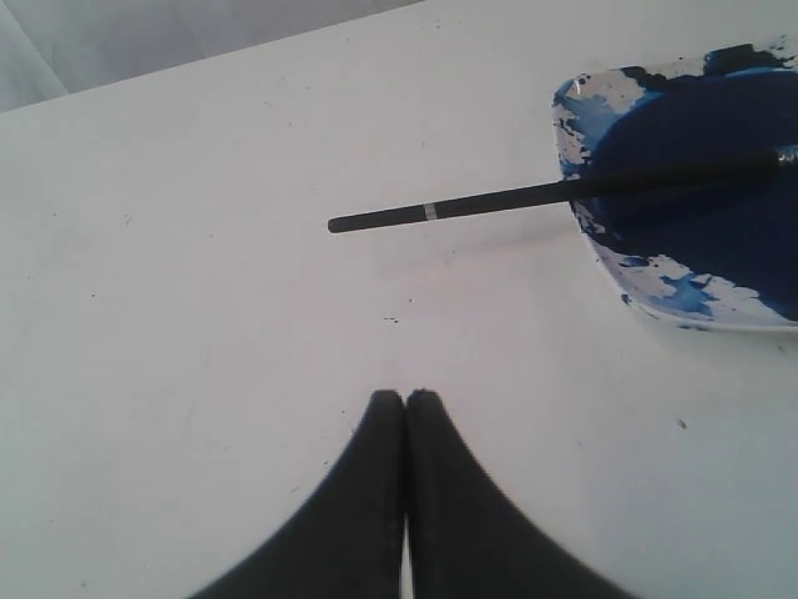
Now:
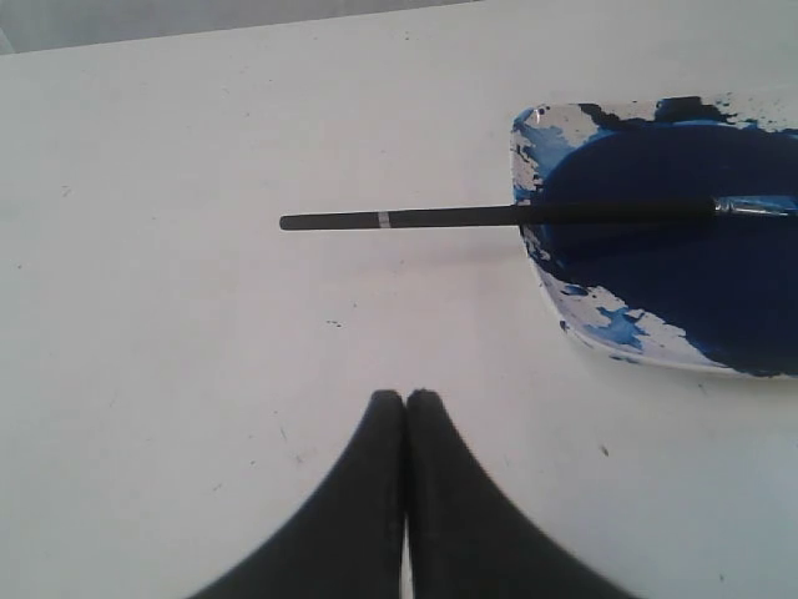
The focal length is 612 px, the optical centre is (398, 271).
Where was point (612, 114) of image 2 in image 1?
[658, 74]
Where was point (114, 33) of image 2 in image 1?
[157, 62]
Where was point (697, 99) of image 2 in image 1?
[749, 46]
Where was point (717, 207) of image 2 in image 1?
[781, 158]
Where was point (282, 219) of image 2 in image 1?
[330, 222]
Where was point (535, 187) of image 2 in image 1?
[583, 160]
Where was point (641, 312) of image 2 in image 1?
[708, 277]
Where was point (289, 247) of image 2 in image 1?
[339, 249]
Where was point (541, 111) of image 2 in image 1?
[582, 81]
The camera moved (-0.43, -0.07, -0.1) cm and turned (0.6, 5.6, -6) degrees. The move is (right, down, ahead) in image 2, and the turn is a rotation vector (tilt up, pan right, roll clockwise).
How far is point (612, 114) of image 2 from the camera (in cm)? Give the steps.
Match in image 1: (658, 74)
Lens distortion: small
Without the rotation = (658, 74) rotated by (-0.6, -5.6, 6) degrees = (607, 112)
Parallax in x = 607 - 612 = -5 px, too small to triangulate
Depth ≈ 42.4 cm
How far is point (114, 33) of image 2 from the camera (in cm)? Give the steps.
Match in image 1: (157, 62)
Lens distortion: small
Without the rotation = (157, 62) rotated by (-0.6, -5.6, 6) degrees = (110, 32)
Parallax in x = 110 - 114 = -4 px, too small to triangulate
Depth ≈ 73.6 cm
